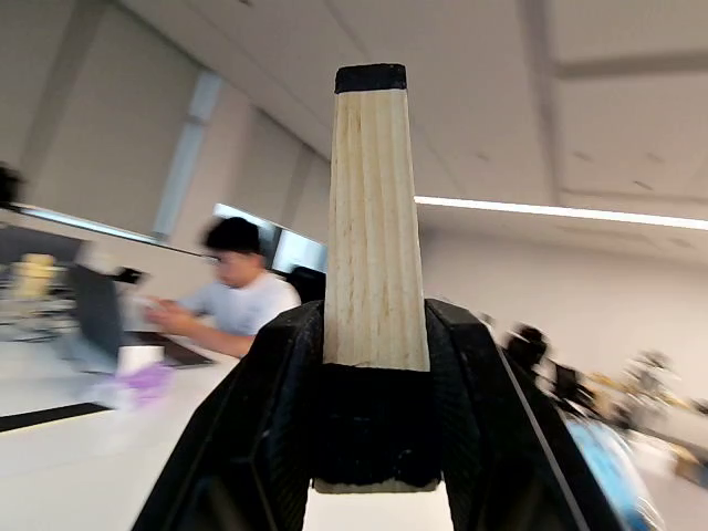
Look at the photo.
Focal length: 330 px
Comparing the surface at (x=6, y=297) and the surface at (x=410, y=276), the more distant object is the surface at (x=6, y=297).
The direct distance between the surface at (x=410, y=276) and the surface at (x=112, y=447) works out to 65.3 cm.
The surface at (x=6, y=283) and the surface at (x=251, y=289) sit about 75.3 cm from each other.
